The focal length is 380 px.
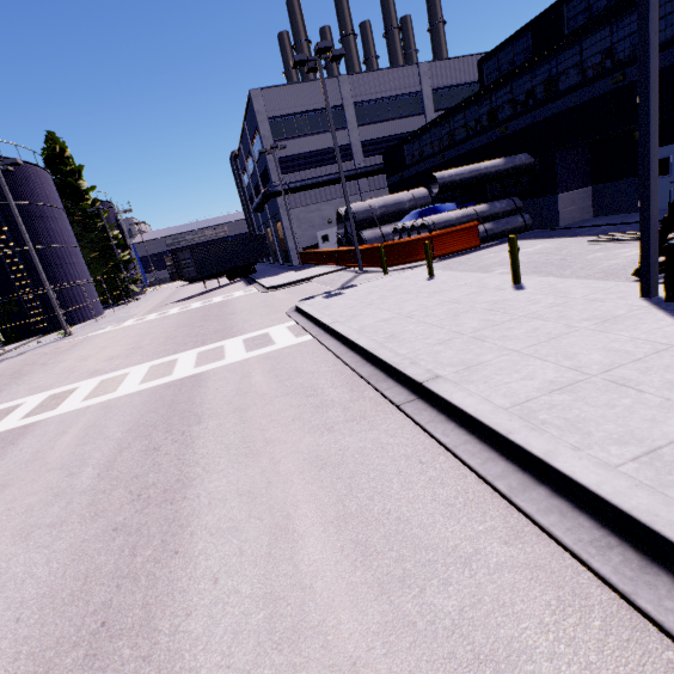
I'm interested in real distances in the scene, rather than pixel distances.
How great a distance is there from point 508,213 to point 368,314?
14568 mm

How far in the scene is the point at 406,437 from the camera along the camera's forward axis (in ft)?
15.4

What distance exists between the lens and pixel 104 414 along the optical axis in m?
7.98

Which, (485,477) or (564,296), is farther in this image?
(564,296)

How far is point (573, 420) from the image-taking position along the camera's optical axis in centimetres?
391

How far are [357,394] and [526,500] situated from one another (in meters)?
3.18

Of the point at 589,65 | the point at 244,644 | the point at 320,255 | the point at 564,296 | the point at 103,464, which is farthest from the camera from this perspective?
the point at 320,255

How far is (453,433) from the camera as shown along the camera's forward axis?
4471mm

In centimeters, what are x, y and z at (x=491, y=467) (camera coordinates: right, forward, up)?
(150, 377, -127)

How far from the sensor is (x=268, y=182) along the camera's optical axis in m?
37.2

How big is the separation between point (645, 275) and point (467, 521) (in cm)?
592

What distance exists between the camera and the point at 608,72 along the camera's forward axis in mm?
15140

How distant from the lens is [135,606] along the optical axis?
314cm

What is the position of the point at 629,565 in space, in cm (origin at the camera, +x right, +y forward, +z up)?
(192, 260, -151)

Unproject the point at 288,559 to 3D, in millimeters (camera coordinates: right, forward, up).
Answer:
(-425, 3291, -1929)

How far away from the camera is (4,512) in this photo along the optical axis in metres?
5.03

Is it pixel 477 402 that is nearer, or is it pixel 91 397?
pixel 477 402

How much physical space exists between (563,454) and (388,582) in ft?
6.11

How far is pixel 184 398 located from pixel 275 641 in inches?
233

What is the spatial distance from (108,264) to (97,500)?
45.2 m

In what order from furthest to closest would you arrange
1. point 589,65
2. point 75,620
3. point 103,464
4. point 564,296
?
point 589,65, point 564,296, point 103,464, point 75,620

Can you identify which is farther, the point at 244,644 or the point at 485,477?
the point at 485,477

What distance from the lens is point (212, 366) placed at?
970cm
